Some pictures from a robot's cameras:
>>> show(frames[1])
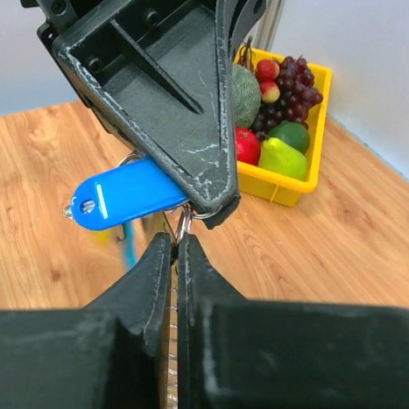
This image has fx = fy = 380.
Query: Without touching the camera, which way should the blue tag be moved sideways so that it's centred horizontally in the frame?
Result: Right.
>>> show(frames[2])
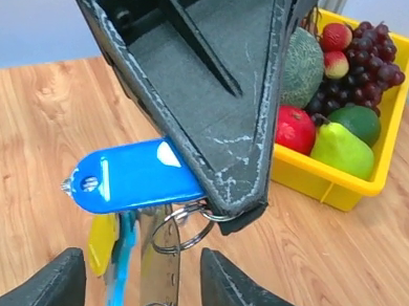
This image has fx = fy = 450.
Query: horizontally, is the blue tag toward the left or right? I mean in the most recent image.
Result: Left.
